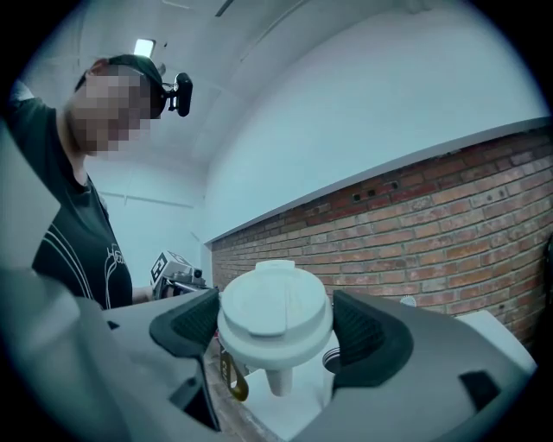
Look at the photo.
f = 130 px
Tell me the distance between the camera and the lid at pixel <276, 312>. approximately 64 mm
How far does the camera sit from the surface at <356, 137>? approximately 477 mm
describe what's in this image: A gripper with dark pads holds a round white lid-like object, with a person wearing a head-mounted camera on the left and a brick wall behind.
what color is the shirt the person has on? The shirt is dark, close to black, with light lines on it.
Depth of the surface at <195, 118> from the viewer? approximately 1476 mm
